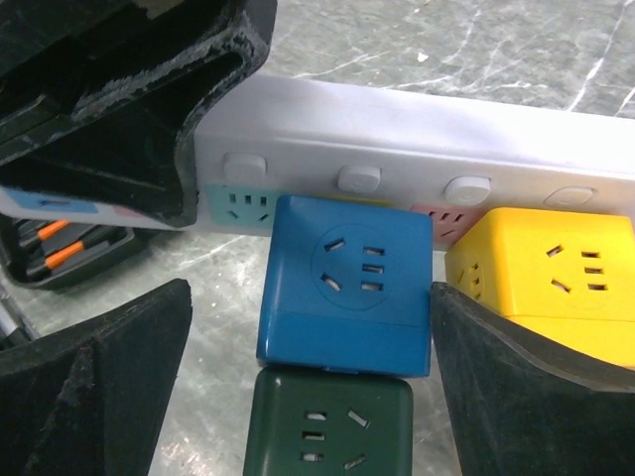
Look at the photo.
[request] the fingertips are the origin. camera axes are x right, y down, z forward. where is the white socket strip, in millimetres?
[reply] 1, -51, -8
[request] Output the position of the yellow plug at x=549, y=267 relative to the camera: x, y, z in millimetres, axes x right, y down, z forward.
[reply] 80, 11, 152
